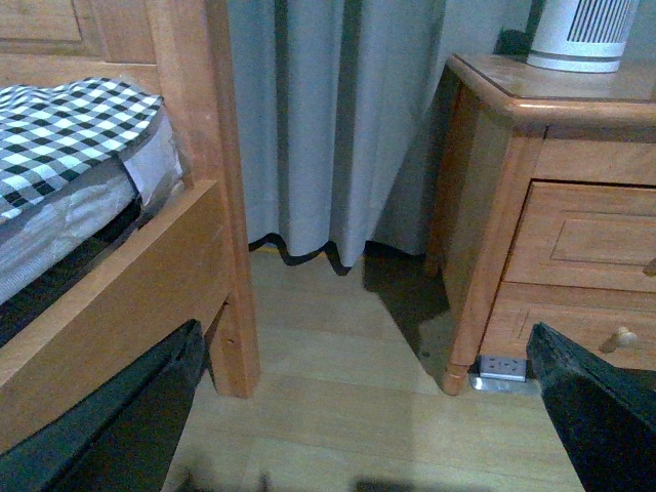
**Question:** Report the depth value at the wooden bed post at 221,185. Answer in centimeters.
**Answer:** 47.3 cm

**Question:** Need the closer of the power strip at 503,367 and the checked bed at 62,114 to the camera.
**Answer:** the checked bed

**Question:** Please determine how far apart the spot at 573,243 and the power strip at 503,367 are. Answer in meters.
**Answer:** 0.281 m

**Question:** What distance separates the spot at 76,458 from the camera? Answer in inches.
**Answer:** 2.4 in

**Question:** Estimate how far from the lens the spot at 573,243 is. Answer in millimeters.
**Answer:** 506 mm

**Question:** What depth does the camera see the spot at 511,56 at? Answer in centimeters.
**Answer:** 72.3 cm

